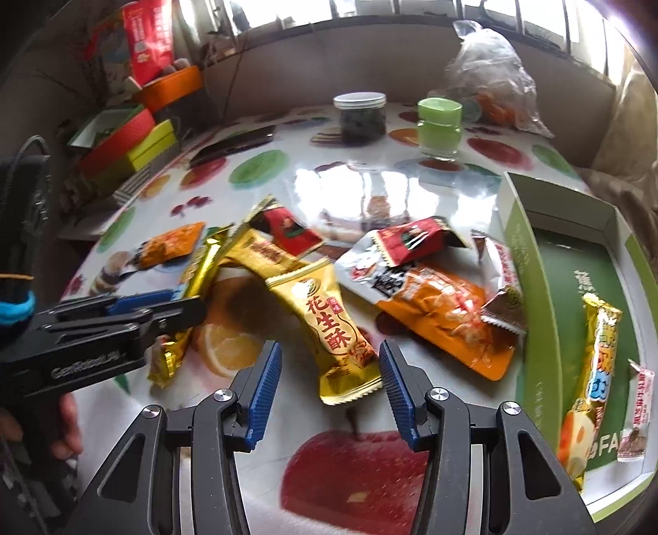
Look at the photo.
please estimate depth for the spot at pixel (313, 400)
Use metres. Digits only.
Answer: 0.12
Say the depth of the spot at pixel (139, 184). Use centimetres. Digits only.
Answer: 41
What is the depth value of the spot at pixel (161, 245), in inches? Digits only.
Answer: 9
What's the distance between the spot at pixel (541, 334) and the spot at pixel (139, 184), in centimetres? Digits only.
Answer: 65
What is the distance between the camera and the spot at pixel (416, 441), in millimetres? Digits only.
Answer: 62
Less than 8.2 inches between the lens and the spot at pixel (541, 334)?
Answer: Yes
